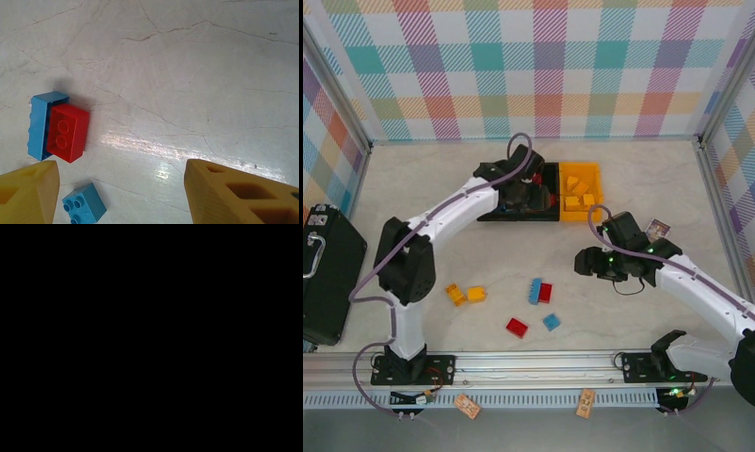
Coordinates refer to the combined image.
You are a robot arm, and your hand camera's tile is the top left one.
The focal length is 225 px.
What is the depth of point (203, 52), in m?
0.165
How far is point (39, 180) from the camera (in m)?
0.073
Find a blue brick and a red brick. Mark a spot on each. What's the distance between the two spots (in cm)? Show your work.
Blue brick: at (41, 122), depth ≈ 21.1 cm
Red brick: at (67, 133), depth ≈ 21.0 cm
Gap across the image ≈ 2.7 cm
Depth gap = 21.1 − 21.0 = 0.1 cm
Total distance = √(gap across the image² + depth gap²) = √(2.7² + 0.1²) = 2.7 cm
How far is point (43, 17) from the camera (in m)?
0.233
